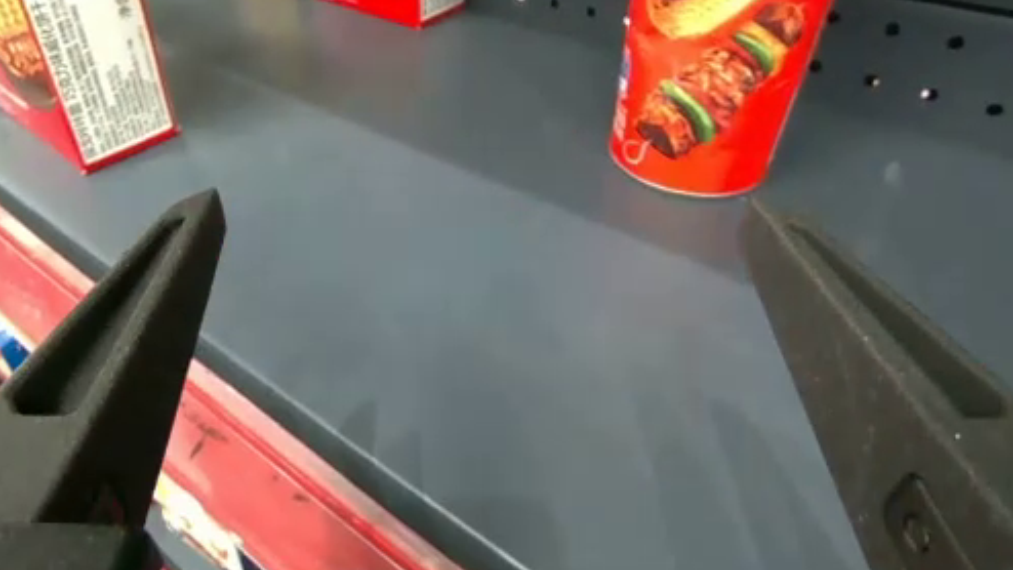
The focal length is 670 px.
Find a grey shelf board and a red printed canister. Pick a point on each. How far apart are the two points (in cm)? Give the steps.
Grey shelf board: pixel (462, 359), depth ≈ 23.7 cm
Red printed canister: pixel (728, 31), depth ≈ 26.0 cm
Gap in the image plane ≈ 16.2 cm
Depth gap = 26.0 - 23.7 = 2.3 cm
Total distance = √(gap in the image plane² + depth gap²) = √(16.2² + 2.3²) = 16.4 cm
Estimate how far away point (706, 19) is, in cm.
26.2
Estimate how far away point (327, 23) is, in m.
0.452
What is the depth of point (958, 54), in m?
0.340
